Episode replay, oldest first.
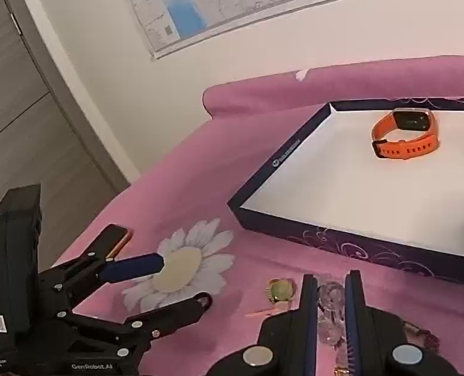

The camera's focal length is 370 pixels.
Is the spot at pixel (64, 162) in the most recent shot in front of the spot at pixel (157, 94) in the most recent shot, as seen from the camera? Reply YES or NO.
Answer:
NO.
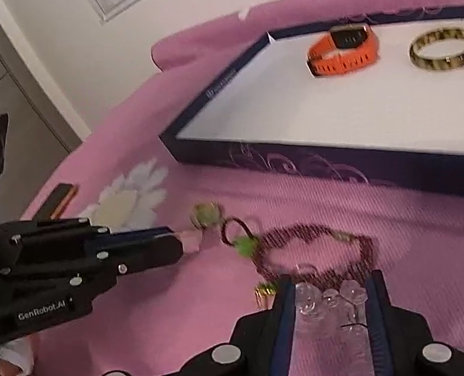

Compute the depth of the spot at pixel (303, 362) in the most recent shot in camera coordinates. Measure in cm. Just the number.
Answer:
14.9
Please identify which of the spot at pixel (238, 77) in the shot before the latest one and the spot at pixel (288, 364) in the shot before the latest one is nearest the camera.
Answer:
spot at pixel (288, 364) in the shot before the latest one
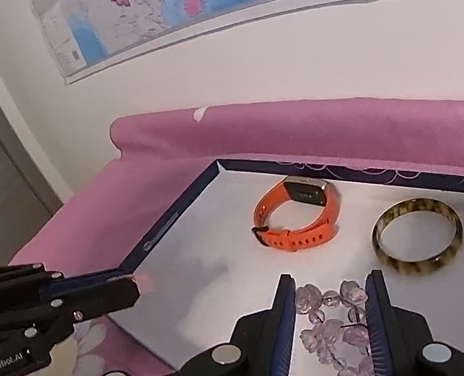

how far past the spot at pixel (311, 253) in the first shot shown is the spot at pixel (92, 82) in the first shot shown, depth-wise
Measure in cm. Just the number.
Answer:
104.5
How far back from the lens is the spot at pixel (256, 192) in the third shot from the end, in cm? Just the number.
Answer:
36.6
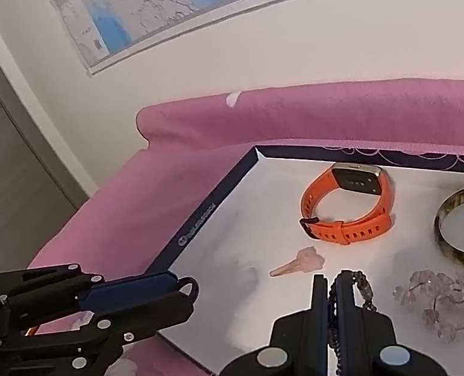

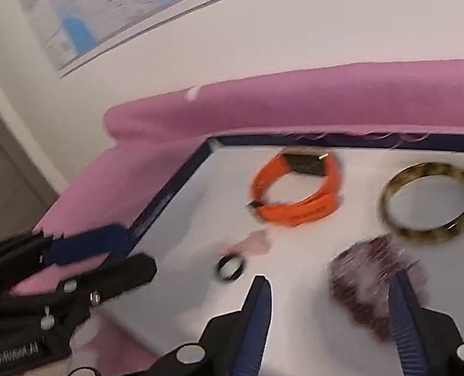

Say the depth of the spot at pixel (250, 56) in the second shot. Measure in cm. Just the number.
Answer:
38.9
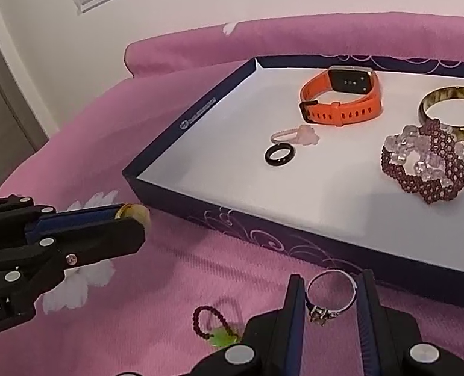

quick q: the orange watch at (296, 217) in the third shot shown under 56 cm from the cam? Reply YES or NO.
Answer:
YES.
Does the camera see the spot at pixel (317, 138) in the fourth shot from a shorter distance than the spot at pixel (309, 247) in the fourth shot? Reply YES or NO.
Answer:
NO.
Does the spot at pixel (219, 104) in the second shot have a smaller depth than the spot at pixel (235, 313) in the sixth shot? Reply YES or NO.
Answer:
NO.
